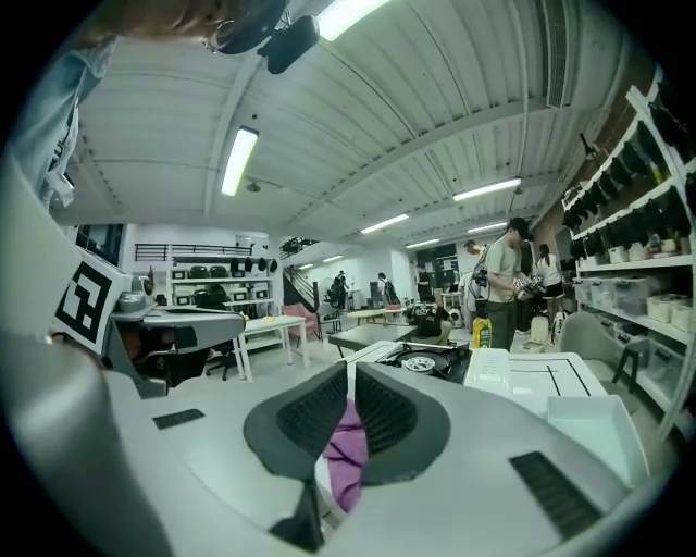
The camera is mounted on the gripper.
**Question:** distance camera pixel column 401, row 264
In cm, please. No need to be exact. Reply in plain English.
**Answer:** Its depth is about 483 centimetres.

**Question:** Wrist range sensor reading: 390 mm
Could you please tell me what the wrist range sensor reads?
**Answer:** 390 mm

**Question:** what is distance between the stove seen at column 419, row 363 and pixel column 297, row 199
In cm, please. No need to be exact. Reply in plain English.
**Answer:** They're about 344 centimetres apart.

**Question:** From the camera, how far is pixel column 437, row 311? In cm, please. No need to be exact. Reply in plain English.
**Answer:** It's about 205 centimetres away.

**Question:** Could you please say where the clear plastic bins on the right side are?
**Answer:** The clear plastic bins are on the white shelves along the right-hand wall.

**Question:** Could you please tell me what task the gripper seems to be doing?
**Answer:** Gripping a purple cloth

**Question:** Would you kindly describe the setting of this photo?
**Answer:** It is a large indoor workshop or lab with white walls, a ribbed ceiling and long bright lights.

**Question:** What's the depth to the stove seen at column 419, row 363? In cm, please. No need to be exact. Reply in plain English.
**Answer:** Its depth is about 36 centimetres.

